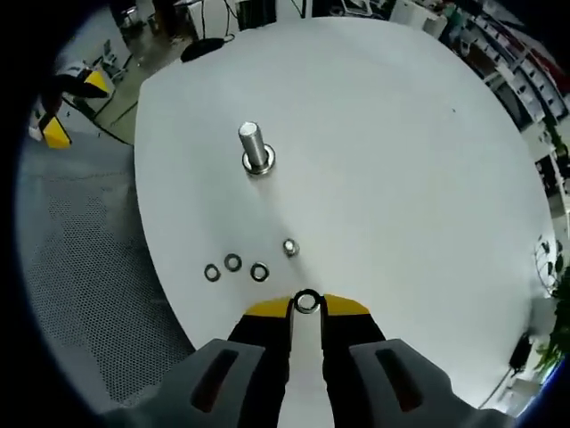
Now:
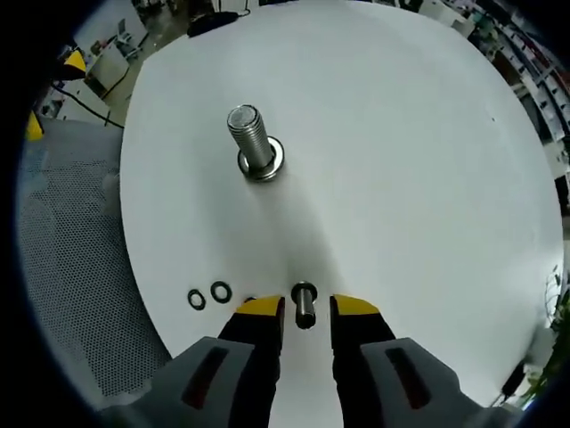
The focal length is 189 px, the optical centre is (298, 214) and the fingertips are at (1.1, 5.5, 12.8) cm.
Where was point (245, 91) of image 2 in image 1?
[239, 106]
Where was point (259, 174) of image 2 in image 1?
[257, 170]
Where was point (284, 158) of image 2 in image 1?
[275, 158]
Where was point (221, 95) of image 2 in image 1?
[219, 111]
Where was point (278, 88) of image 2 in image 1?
[266, 104]
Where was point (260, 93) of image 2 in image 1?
[252, 106]
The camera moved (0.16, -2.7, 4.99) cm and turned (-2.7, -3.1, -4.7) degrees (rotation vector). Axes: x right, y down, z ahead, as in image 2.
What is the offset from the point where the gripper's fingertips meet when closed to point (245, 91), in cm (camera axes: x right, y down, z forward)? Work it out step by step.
In image 1: (239, 106)
Lens distortion: significant, but it mostly cancels in the depth
With the camera's turn undone = (239, 106) rotated by (2.7, 3.1, 4.7) degrees = (258, 91)
Shift in x = 258 - 245 = 13 px
Pixels from centre = 258 - 298 = -40 px
Depth = (focal length · move right - pixels from centre · move ahead) / shift = (189 · 0.16 - (-40) · 4.99) / 13 = (30.24 - (-199.6)) / 13 = 229.84 / 13 = 17.7 cm
Right of the camera ≈ -6.1 cm
Down from the camera ≈ -14.1 cm
Offset = (right, down, depth) - fingertips = (-6.1, -14.1, 17.7) - (1.1, 5.5, 12.8) = (-7.2, -19.6, 4.9) cm
Between the fingers? no
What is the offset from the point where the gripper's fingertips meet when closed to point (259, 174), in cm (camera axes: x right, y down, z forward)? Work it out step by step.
In image 1: (257, 170)
Lens distortion: small
With the camera's turn undone = (257, 170) rotated by (2.7, 3.1, 4.7) degrees = (271, 158)
Shift in y = 158 - 174 = -16 px
Pixels from centre = 158 - 214 = -56 px
Depth = (focal length · move down - pixels from centre · move ahead) / shift = (189 · (-2.7) - (-56) · 4.99) / (-16) = (-510.3 - (-279.44)) / (-16) = -230.86 / (-16) = 14.4 cm
Right of the camera = (x - centre x) · depth / focal length = (259 - 298) · 14.4 / 189 = -3.0 cm
Down from the camera = (y - centre y) · depth / focal length = (174 - 214) · 14.4 / 189 = -3.0 cm
Offset = (right, down, depth) - fingertips = (-3.0, -3.0, 14.4) - (1.1, 5.5, 12.8) = (-4.1, -8.5, 1.6) cm
Between the fingers? no
